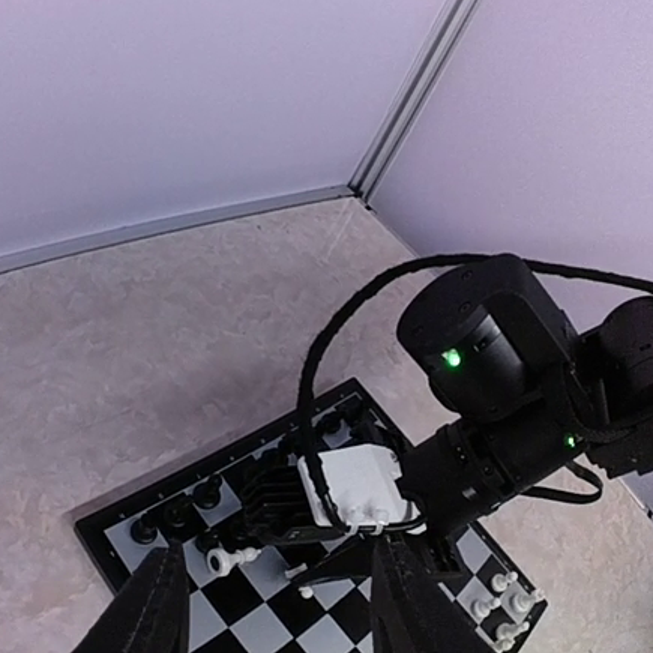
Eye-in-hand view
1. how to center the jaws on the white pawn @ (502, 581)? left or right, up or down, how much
Slide 192 mm to the right and 284 mm down.
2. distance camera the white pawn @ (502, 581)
374 mm from the camera.
